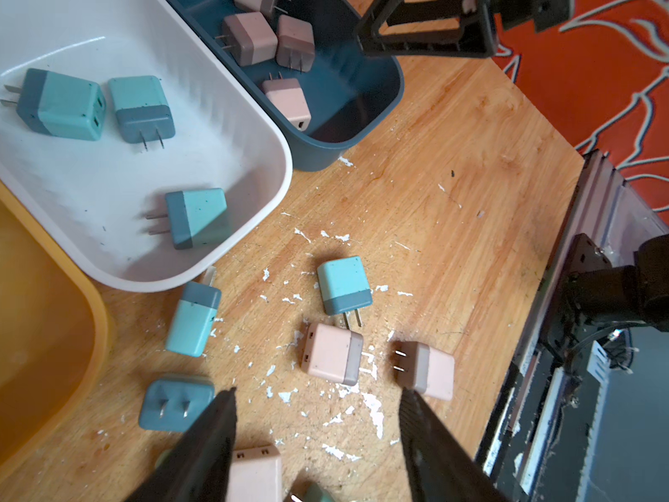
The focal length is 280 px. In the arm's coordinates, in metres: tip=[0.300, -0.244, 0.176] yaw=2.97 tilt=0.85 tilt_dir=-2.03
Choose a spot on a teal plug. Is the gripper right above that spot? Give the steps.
Teal plug: at (60, 105)
Going straight down, the gripper lands at: (257, 371)
Gap right in the image ~ -0.167 m
Gap up in the image ~ 0.181 m
Image right, in the arm's axes = (cos(yaw), sin(yaw)) = (cos(2.97), sin(2.97)) = (-0.985, 0.171)
Image up, in the arm's axes = (-sin(yaw), cos(yaw)) = (-0.171, -0.985)
Move = gap right * image right + gap up * image up = -0.167 * (-0.985, 0.171) + 0.181 * (-0.171, -0.985) = (0.134, -0.207) m
New position = tip + move = (0.300, -0.244) + (0.134, -0.207) = (0.434, -0.451) m
Distance to move = sqrt(0.134**2 + (-0.207)**2) = 0.247 m
Lined up (within 0.02 m)? 0.247 >= 0.02, so no
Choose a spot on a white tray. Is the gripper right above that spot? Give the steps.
White tray: at (88, 187)
Going straight down, the gripper lands at: (257, 371)
Gap right in the image ~ -0.148 m
Gap up in the image ~ 0.134 m
Image right, in the arm's axes = (cos(yaw), sin(yaw)) = (cos(2.97), sin(2.97)) = (-0.985, 0.171)
Image up, in the arm's axes = (-sin(yaw), cos(yaw)) = (-0.171, -0.985)
Move = gap right * image right + gap up * image up = -0.148 * (-0.985, 0.171) + 0.134 * (-0.171, -0.985) = (0.123, -0.157) m
New position = tip + move = (0.300, -0.244) + (0.123, -0.157) = (0.423, -0.401) m
Distance to move = sqrt(0.123**2 + (-0.157)**2) = 0.199 m
Lined up (within 0.02 m)? 0.199 >= 0.02, so no
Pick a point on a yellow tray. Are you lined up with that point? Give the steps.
Yellow tray: at (9, 318)
Going straight down, the gripper lands at: (257, 371)
Gap right in the image ~ -0.172 m
Gap up in the image ~ 0.035 m
Image right, in the arm's axes = (cos(yaw), sin(yaw)) = (cos(2.97), sin(2.97)) = (-0.985, 0.171)
Image up, in the arm's axes = (-sin(yaw), cos(yaw)) = (-0.171, -0.985)
Move = gap right * image right + gap up * image up = -0.172 * (-0.985, 0.171) + 0.035 * (-0.171, -0.985) = (0.163, -0.064) m
New position = tip + move = (0.300, -0.244) + (0.163, -0.064) = (0.463, -0.308) m
Distance to move = sqrt(0.163**2 + (-0.064)**2) = 0.175 m
Lined up (within 0.02 m)? 0.175 >= 0.02, so no
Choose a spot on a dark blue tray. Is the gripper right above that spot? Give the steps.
Dark blue tray: at (353, 86)
Going straight down, the gripper lands at: (257, 371)
Gap right in the image ~ 0.098 m
Gap up in the image ~ 0.309 m
Image right, in the arm's axes = (cos(yaw), sin(yaw)) = (cos(2.97), sin(2.97)) = (-0.985, 0.171)
Image up, in the arm's axes = (-sin(yaw), cos(yaw)) = (-0.171, -0.985)
Move = gap right * image right + gap up * image up = 0.098 * (-0.985, 0.171) + 0.309 * (-0.171, -0.985) = (-0.149, -0.288) m
New position = tip + move = (0.300, -0.244) + (-0.149, -0.288) = (0.151, -0.532) m
Distance to move = sqrt((-0.149)**2 + (-0.288)**2) = 0.324 m
Lined up (within 0.02 m)? 0.324 >= 0.02, so no
